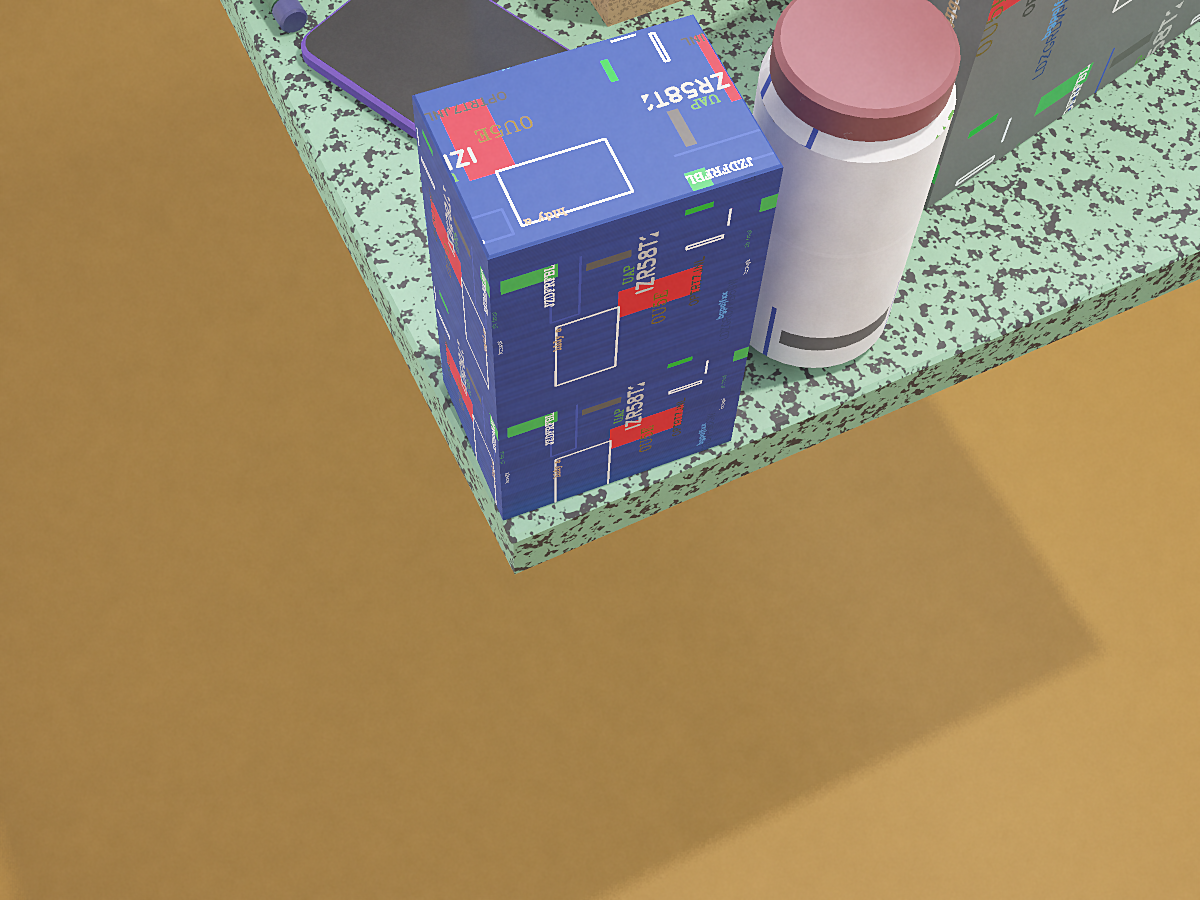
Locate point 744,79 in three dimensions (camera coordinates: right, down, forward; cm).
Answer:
(6.2, -15.9, 69.5)

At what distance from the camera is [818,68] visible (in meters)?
0.504

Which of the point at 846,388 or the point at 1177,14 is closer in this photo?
the point at 846,388

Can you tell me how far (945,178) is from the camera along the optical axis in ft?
2.137

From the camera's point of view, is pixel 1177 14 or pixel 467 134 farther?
pixel 1177 14

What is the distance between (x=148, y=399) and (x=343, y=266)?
23.2 cm

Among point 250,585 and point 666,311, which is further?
point 250,585

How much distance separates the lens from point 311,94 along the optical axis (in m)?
0.685

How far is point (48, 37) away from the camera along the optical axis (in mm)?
1745

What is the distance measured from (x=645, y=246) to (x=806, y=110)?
0.249 ft

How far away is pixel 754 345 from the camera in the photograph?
618 millimetres

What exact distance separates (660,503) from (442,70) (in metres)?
0.212

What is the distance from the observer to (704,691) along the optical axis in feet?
4.574

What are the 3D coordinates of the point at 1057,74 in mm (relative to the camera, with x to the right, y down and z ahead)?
(184, -151, 651)

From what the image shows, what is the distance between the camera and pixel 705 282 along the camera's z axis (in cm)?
50.4

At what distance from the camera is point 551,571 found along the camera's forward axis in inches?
56.95

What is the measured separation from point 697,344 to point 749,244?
5.0cm
